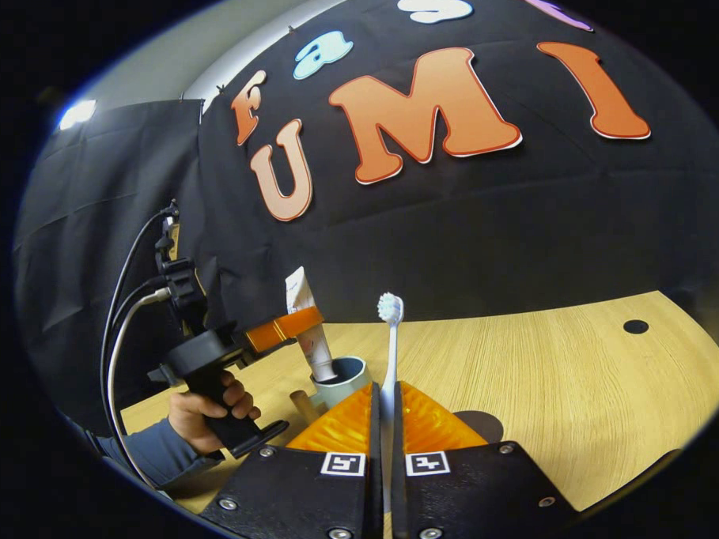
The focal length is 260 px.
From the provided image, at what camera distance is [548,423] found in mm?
170

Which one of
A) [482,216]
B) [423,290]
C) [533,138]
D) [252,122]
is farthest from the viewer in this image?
[252,122]

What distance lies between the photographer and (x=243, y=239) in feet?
2.96

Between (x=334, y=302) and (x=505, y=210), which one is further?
(x=334, y=302)

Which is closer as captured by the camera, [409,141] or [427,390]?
[427,390]

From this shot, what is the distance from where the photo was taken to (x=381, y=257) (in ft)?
2.04

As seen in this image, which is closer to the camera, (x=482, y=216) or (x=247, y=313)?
(x=482, y=216)

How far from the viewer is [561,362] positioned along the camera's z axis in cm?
26.5

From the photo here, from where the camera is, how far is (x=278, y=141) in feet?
2.16

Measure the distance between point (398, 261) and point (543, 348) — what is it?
1.272ft

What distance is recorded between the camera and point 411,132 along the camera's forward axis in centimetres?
43.9

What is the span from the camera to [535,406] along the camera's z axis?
20.9cm

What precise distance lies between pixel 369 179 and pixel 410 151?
0.12m

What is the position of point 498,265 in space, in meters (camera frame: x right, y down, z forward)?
(0.285, -0.010, 0.467)

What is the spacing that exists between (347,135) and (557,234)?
51.7 centimetres

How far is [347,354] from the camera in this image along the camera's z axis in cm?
55.6

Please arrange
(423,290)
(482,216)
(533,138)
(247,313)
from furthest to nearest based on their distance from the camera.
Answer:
(247,313) → (423,290) → (482,216) → (533,138)

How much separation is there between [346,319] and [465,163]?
1.965 feet

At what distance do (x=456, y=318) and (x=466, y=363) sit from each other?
209 millimetres

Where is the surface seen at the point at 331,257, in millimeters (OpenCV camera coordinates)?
(-78, -39, 712)

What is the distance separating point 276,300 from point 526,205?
0.86 m

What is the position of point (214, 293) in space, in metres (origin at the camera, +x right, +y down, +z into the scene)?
(-0.625, 0.112, 0.960)

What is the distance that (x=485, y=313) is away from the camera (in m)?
0.53
